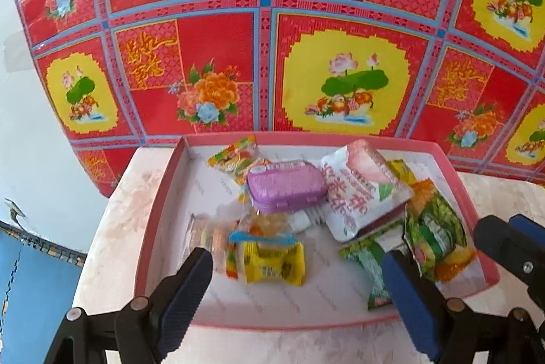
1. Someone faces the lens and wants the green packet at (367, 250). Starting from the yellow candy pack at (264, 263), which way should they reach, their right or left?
Left
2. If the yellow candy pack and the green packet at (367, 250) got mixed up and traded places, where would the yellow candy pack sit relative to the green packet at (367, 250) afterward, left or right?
Right
